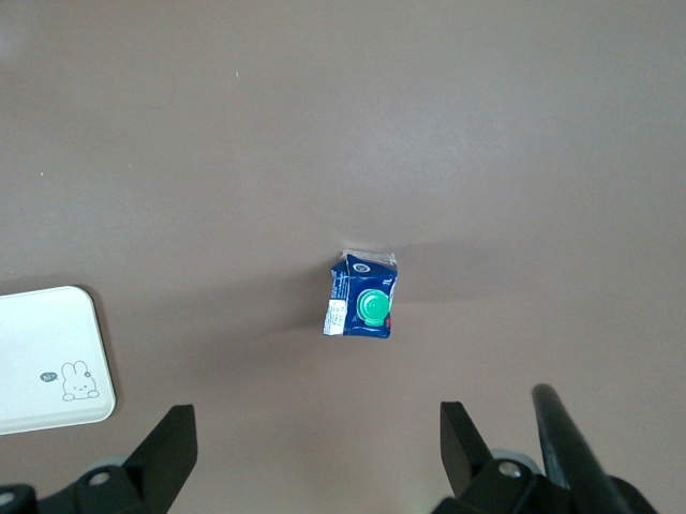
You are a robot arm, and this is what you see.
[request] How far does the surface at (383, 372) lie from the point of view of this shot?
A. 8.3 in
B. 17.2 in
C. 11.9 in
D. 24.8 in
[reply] D
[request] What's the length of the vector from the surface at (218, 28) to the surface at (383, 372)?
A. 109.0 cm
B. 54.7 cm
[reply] B
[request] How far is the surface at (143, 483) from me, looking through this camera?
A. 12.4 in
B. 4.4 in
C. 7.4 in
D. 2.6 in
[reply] B
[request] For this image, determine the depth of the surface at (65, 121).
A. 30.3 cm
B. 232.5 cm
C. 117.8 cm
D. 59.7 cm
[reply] D
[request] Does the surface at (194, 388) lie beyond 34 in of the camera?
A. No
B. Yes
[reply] A
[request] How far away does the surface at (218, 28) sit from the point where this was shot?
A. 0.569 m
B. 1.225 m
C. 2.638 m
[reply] A
